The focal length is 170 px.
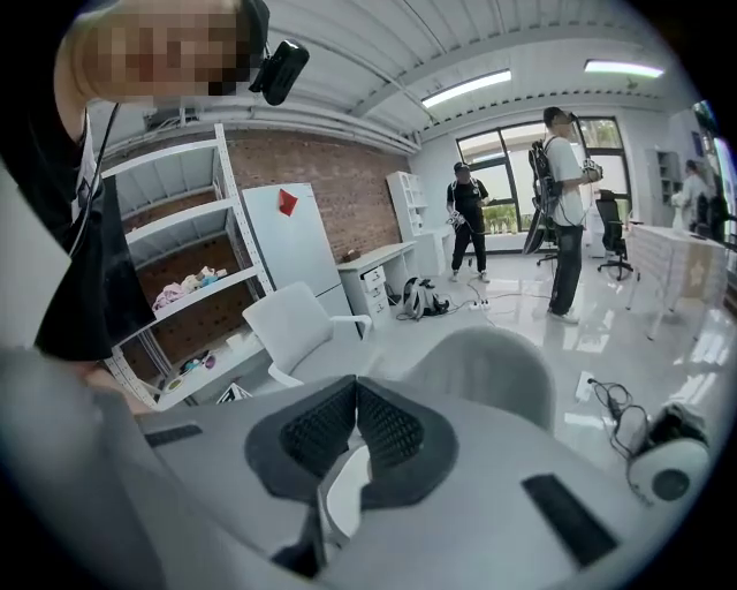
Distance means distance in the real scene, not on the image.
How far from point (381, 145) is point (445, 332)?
297.8 centimetres

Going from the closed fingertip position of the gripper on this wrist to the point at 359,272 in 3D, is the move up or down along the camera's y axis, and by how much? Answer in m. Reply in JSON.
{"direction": "up", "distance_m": 0.255}

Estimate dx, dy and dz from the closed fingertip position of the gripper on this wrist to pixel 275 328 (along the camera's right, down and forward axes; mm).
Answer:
(-470, 137, 788)

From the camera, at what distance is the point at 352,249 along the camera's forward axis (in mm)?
2182

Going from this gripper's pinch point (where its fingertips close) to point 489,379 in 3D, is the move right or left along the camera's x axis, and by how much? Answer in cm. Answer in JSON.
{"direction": "right", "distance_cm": 25.7}

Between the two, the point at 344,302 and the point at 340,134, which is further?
the point at 340,134

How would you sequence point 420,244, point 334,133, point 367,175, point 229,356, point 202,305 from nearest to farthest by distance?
1. point 229,356
2. point 202,305
3. point 334,133
4. point 367,175
5. point 420,244

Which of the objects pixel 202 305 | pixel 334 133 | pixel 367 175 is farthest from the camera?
pixel 367 175

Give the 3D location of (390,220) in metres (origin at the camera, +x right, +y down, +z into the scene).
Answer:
(0.466, -1.209, 2.702)

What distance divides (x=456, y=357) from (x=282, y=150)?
7.277 feet

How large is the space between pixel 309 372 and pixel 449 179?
384.7 cm

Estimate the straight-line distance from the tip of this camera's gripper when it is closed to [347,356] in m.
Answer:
0.876

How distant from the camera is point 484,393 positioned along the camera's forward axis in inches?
11.20

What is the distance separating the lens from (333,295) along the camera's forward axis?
1.318m

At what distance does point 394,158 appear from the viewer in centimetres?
275.4

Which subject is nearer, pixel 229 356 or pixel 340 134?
pixel 229 356

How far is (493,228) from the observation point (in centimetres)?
291.6

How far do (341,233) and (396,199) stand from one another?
1.263 metres

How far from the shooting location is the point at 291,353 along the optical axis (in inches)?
36.36

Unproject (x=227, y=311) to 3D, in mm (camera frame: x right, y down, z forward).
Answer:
(-1117, 142, 1231)

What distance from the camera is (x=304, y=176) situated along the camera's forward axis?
1630 mm

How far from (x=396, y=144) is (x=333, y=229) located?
2.059m

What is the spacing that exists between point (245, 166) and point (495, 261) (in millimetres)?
3665

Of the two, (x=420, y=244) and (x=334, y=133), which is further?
(x=420, y=244)

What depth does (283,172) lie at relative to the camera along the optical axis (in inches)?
57.73

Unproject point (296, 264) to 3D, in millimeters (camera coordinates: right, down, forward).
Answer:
(-433, -198, 1096)

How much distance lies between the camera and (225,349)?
0.897 meters
